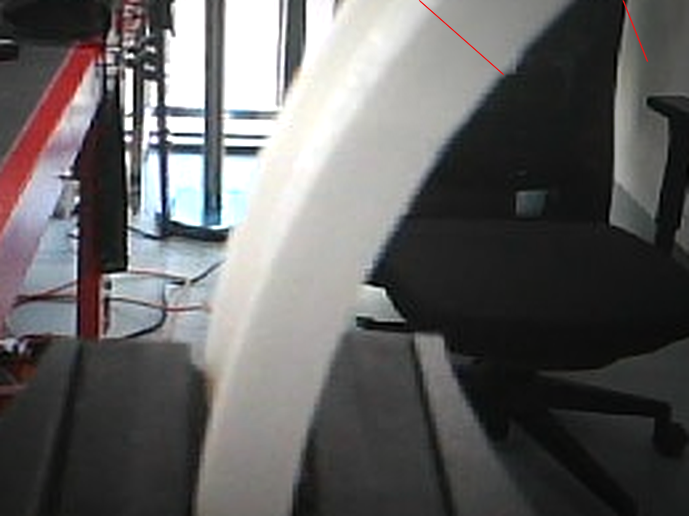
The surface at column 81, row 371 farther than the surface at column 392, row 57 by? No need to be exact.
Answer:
1 inch
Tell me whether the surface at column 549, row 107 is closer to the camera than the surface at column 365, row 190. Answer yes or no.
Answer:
No
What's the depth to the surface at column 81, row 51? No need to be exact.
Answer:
70 inches
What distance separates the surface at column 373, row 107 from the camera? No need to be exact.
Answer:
3 inches
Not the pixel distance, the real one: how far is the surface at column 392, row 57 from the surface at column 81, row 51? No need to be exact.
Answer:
69 inches
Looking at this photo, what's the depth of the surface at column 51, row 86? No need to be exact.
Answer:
63 inches
